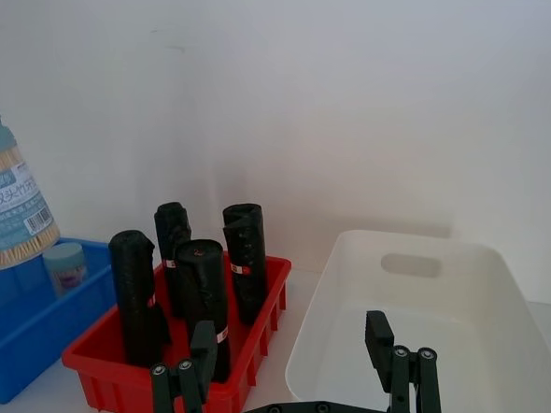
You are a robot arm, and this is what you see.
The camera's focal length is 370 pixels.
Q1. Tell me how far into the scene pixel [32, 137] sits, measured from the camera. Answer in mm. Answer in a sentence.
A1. The distance between the lens and pixel [32, 137] is 690 mm.

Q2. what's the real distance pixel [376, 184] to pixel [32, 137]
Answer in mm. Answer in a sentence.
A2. As the crow flies, pixel [376, 184] to pixel [32, 137] is 628 mm.

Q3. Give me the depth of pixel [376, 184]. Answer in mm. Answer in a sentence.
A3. The estimated depth of pixel [376, 184] from the camera is 536 mm.

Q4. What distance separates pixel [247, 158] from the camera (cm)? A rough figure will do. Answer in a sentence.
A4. Relative to the camera, pixel [247, 158] sits at a depth of 58 cm.

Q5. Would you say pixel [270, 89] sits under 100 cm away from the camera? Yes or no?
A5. yes

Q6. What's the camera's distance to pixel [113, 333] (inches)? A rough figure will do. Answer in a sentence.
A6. Along the camera's viewing axis, pixel [113, 333] is 16 in out.

